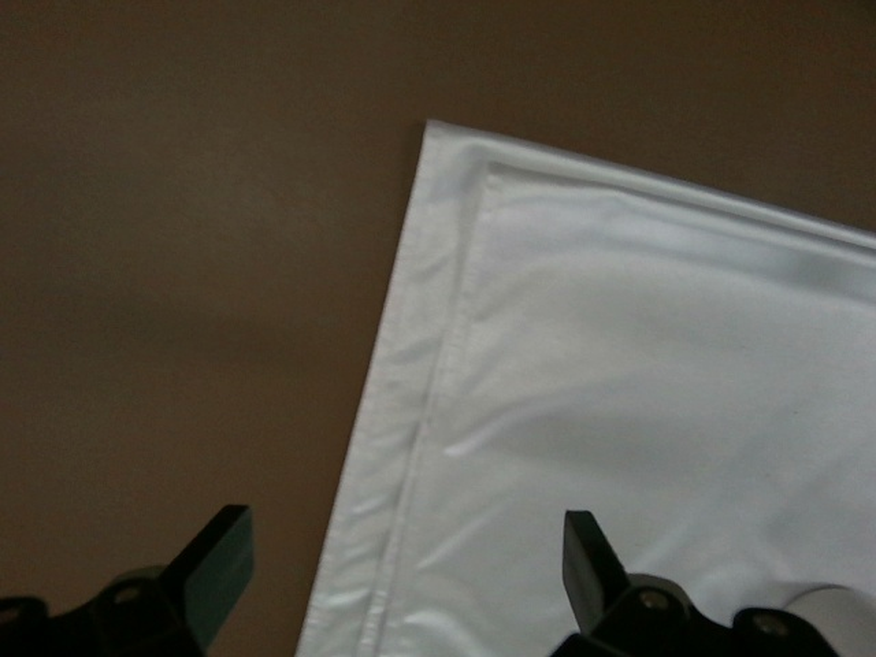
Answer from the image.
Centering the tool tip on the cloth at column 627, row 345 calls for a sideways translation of 13.2 centimetres right.
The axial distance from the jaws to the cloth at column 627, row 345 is 18.9 centimetres.
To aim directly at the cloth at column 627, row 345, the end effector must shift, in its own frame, up.
